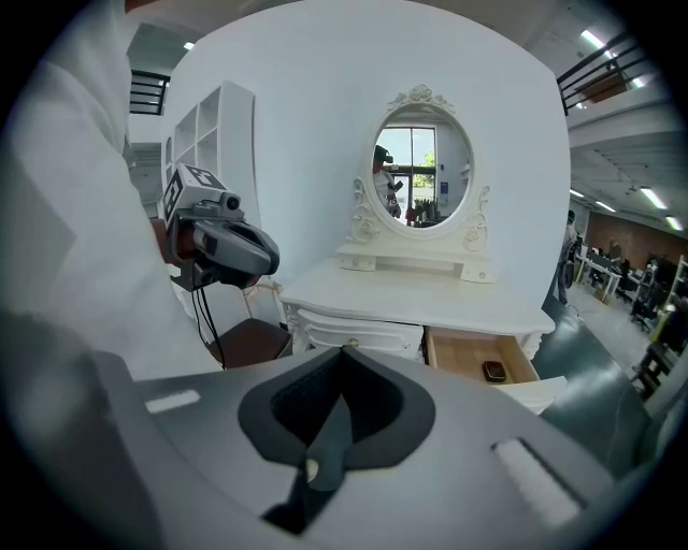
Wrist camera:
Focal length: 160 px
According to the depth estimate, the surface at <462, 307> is 46.5 cm from the camera.
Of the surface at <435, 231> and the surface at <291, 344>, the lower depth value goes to the surface at <435, 231>.
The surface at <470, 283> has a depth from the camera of 60.6 cm.
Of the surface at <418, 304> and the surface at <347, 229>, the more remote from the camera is the surface at <347, 229>.
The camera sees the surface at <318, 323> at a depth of 51.1 cm.
